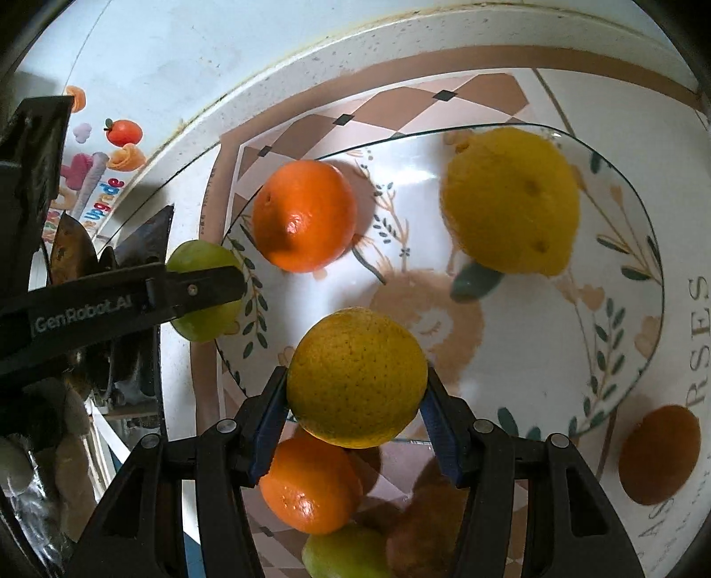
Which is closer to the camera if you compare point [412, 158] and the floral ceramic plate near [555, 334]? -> floral ceramic plate near [555, 334]
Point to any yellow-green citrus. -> [356, 377]
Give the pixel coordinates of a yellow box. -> Not in the image
